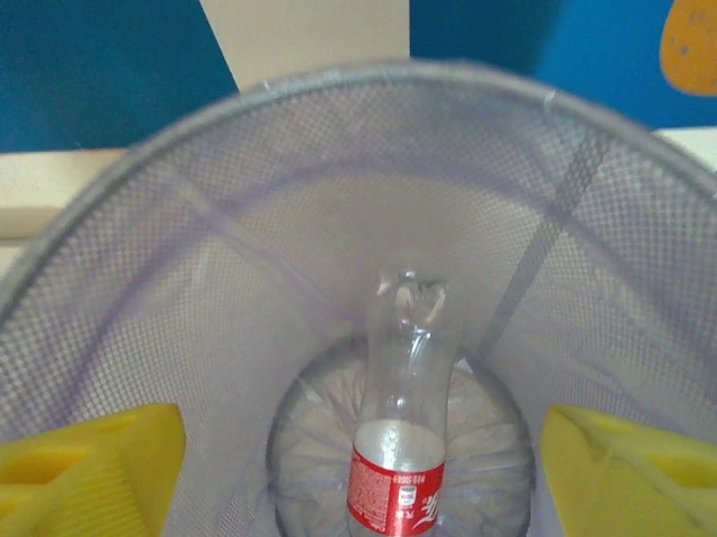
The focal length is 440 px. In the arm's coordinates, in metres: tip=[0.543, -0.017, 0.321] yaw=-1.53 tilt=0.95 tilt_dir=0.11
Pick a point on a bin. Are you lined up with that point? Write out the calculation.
Bin: pixel (224, 280)
Going straight down, the gripper lands at: (390, 470)
Offset right in the image: about -0.080 m
Offset up in the image: about 0.085 m
Image right, in the arm's axes = (cos(yaw), sin(yaw)) = (cos(-1.53), sin(-1.53)) = (0.041, -0.999)
Image up, in the arm's axes = (-sin(yaw), cos(yaw)) = (0.999, 0.041)
Move = offset right * image right + offset up * image up = -0.080 * (0.041, -0.999) + 0.085 * (0.999, 0.041) = (0.082, 0.083) m
Goal = tip + move = (0.543, -0.017) + (0.082, 0.083) = (0.625, 0.066) m
Distance to move = sqrt(0.082^2 + 0.083^2) = 0.117 m
Lined up (within 0.02 m)? 0.117 >= 0.02, so no
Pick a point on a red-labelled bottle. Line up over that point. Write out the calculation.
Red-labelled bottle: pixel (401, 448)
Going straight down, the gripper lands at: (390, 470)
Offset right in the image: about 0.008 m
Offset up in the image: about 0.013 m
Image right, in the arm's axes = (cos(yaw), sin(yaw)) = (cos(-1.53), sin(-1.53)) = (0.041, -0.999)
Image up, in the arm's axes = (-sin(yaw), cos(yaw)) = (0.999, 0.041)
Move = offset right * image right + offset up * image up = 0.008 * (0.041, -0.999) + 0.013 * (0.999, 0.041) = (0.013, -0.007) m
Goal = tip + move = (0.543, -0.017) + (0.013, -0.007) = (0.556, -0.024) m
Distance to move = sqrt(0.013^2 + (-0.007)^2) = 0.015 m
Already lined up (within 0.02 m)? 0.015 < 0.02, so yes
